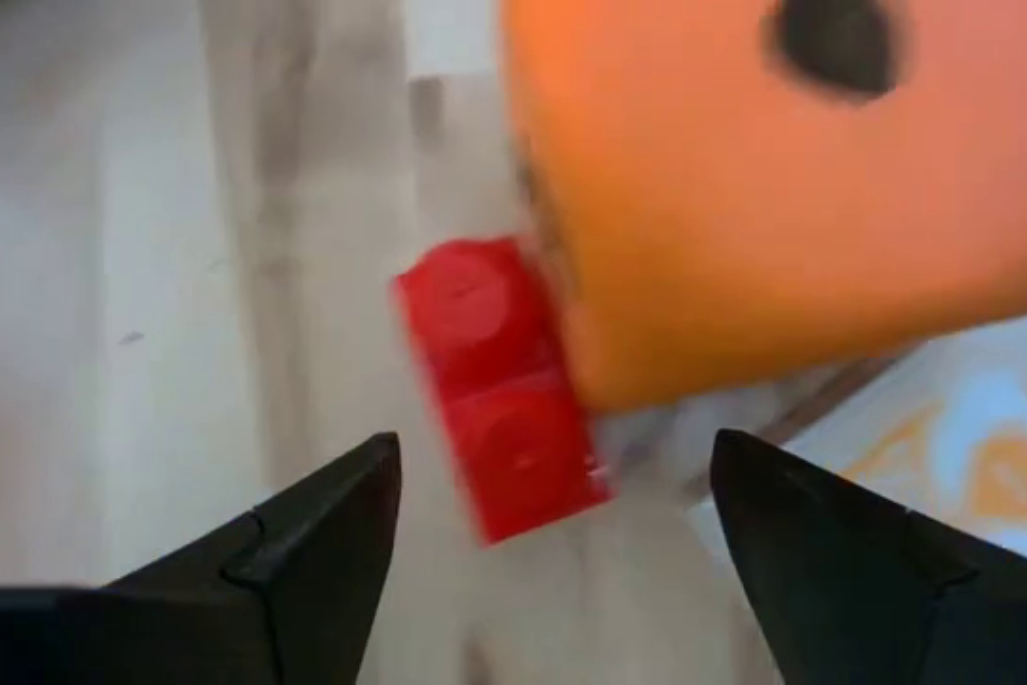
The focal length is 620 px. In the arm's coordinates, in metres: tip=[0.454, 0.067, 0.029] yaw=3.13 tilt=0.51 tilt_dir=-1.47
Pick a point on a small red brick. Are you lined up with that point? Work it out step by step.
Small red brick: pixel (499, 389)
Spot straight below the gripper: (561, 454)
Gap right in the picture ~ -0.012 m
Gap up in the picture ~ 0.013 m
Picture right, in the arm's axes = (cos(yaw), sin(yaw)) = (cos(3.13), sin(3.13)) = (-1.000, 0.012)
Picture up, in the arm's axes = (-sin(yaw), cos(yaw)) = (-0.012, -1.000)
Move = gap right * picture right + gap up * picture up = -0.012 * (-1.000, 0.012) + 0.013 * (-0.012, -1.000) = (0.012, -0.013) m
New position = tip + move = (0.454, 0.067) + (0.012, -0.013) = (0.466, 0.054) m
Length of the move = sqrt(0.012**2 + (-0.013)**2) = 0.018 m
Lined up (within 0.02 m)? 0.018 < 0.02, so yes
